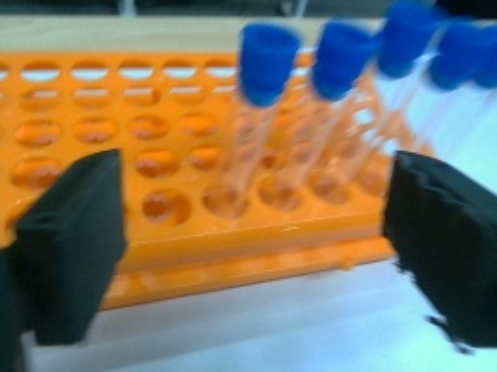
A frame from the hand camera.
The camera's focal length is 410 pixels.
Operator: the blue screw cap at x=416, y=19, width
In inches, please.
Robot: 0.5 in
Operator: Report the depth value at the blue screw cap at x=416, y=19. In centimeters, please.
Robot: 11.5 cm
